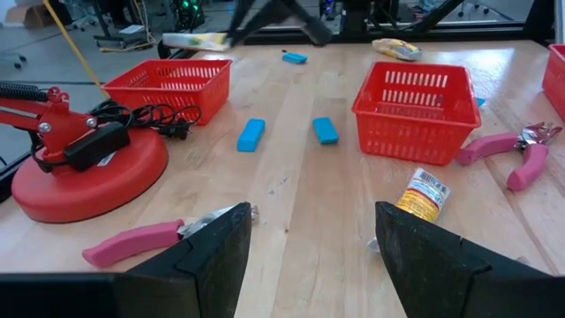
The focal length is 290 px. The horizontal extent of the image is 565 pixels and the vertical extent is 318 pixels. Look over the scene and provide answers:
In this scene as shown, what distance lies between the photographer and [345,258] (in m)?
0.218

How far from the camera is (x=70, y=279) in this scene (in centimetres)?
3.5

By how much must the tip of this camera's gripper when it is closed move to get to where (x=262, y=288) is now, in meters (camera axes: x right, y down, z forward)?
(-0.026, 0.071, 0.094)

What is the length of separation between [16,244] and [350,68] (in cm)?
51.9

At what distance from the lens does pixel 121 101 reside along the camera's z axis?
0.383 metres

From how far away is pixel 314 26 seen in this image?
1.107 feet

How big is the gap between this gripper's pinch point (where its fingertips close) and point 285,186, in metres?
0.177

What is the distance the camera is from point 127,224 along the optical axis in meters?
0.260

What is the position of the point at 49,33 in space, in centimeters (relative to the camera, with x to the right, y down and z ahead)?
(-376.4, -207.4, 452.8)

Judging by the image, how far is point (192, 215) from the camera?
0.264 meters

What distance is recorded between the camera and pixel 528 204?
0.805ft

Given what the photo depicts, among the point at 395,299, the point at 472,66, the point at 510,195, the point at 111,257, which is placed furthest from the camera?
the point at 472,66

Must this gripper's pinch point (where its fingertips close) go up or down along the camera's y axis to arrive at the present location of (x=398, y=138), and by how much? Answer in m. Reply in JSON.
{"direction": "up", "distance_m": 0.043}

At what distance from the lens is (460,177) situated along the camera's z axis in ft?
0.913

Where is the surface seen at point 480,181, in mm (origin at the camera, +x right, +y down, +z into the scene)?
(188, 18, 272)

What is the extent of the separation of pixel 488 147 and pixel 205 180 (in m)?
0.297

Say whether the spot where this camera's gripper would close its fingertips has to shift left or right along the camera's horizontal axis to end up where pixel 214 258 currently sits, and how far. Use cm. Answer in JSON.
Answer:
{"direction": "left", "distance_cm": 2.7}

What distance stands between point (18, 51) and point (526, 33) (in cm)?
559.9

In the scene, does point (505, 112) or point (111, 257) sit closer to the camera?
point (111, 257)

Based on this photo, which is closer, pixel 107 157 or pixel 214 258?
pixel 214 258

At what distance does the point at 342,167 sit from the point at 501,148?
0.555ft

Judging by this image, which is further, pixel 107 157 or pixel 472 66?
pixel 472 66

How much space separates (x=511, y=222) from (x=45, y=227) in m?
0.412

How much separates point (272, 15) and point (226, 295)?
0.326 meters

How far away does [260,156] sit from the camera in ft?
1.078

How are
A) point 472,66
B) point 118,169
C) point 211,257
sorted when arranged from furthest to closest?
1. point 472,66
2. point 118,169
3. point 211,257

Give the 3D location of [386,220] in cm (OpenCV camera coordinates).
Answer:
(3.4, 1.9, 9.6)
